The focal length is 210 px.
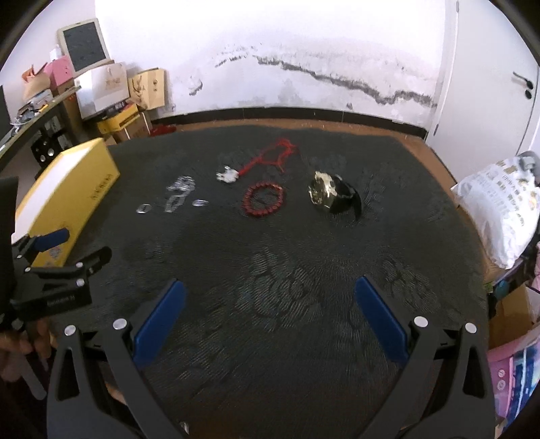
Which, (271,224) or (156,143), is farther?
(156,143)

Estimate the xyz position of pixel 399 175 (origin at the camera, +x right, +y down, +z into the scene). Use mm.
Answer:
(246, -89, 333)

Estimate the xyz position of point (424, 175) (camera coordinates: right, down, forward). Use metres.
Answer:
(0.321, -0.099, 0.338)

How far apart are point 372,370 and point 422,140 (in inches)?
75.12

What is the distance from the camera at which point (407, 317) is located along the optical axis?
6.9 cm

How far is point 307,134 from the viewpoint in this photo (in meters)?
0.430

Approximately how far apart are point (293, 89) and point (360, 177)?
51.75 inches

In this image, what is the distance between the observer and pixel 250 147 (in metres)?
0.398

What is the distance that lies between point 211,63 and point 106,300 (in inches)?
62.89

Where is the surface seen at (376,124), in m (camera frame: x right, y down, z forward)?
(0.848, -0.787, 1.381)

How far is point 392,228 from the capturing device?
0.258 metres

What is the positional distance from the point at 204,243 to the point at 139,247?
0.343 feet

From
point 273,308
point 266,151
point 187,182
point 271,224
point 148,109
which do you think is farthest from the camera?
point 148,109

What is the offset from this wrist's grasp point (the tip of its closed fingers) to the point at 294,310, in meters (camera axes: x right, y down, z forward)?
(0.023, 0.054, 0.070)

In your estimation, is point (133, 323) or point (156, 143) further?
point (156, 143)

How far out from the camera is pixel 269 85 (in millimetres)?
1280

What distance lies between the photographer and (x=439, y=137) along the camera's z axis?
43.80 inches

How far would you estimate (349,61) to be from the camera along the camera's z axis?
1.046 meters

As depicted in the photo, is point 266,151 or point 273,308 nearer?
point 273,308

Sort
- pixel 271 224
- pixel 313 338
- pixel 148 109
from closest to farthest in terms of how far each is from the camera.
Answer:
pixel 313 338, pixel 271 224, pixel 148 109

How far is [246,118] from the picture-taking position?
1.504 metres

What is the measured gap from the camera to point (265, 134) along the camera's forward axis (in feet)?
1.415

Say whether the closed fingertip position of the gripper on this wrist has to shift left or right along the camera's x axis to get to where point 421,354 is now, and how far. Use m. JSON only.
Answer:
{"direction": "right", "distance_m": 0.051}

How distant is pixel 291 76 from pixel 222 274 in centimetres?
149.0

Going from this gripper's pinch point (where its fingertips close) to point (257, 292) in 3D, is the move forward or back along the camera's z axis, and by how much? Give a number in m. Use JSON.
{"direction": "forward", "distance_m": 0.084}

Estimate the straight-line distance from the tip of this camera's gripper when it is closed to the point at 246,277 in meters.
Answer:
0.103

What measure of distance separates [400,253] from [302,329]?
16.0 cm
